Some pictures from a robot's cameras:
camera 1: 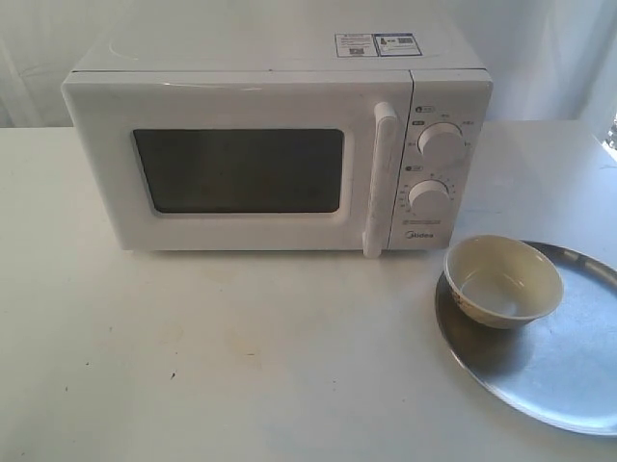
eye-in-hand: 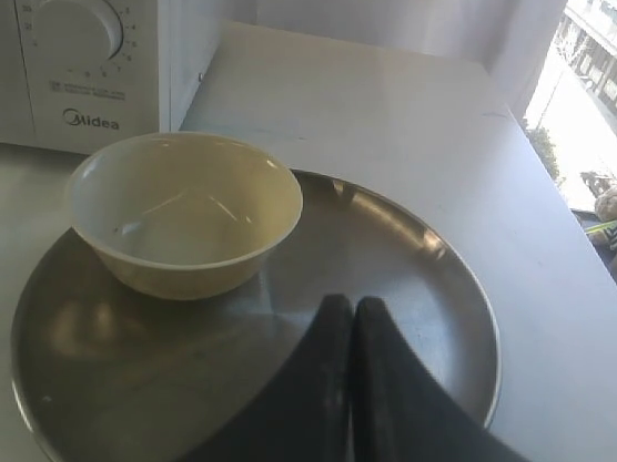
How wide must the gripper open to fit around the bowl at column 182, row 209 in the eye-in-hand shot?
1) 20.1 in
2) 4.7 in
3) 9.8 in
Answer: 2) 4.7 in
